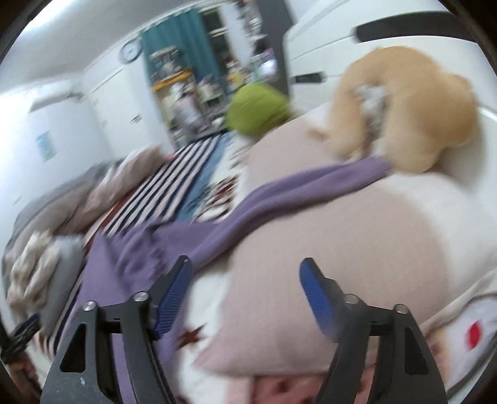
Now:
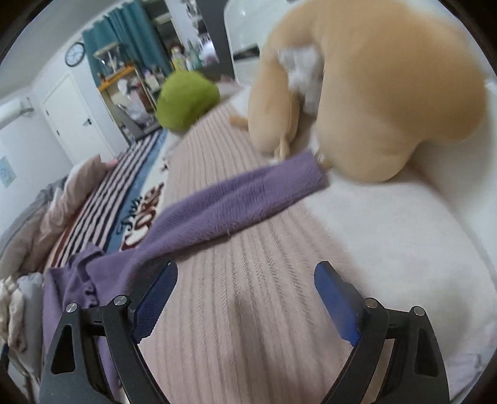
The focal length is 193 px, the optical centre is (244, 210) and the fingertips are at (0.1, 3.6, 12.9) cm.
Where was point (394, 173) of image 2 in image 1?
[429, 166]
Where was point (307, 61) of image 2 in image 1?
[376, 96]
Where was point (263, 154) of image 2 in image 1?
[339, 156]
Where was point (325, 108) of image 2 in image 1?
[391, 128]
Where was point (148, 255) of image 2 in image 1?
[252, 215]
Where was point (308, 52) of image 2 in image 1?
[378, 90]
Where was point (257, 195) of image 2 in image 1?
[343, 178]
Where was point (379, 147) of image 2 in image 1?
[421, 151]
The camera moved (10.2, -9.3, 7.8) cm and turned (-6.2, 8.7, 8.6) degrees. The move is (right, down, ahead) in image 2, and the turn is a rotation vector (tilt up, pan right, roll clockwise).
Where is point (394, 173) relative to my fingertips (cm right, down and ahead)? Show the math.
Match in image 1: (429, 166)
Lens distortion: too large to triangulate
Depth by eye: about 14.1 cm
Right of the camera: about 14.6 cm
Down from the camera: about -3.6 cm
Offset = (right, down, depth) - fingertips = (14.6, -3.6, 14.1) - (0.1, 3.6, 12.9) = (14.5, -7.2, 1.2) cm
Is that point where the fingertips would close? no
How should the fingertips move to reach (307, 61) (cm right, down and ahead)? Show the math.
Match in image 1: (376, 96)
Lens distortion: too large to triangulate
Depth by eye: about 18.9 cm
Right of the camera: about 8.4 cm
Down from the camera: about -19.9 cm
Offset = (right, down, depth) - fingertips = (8.4, -19.9, 18.9) - (0.1, 3.6, 12.9) = (8.3, -23.5, 6.0) cm
Is that point where the fingertips would close? no
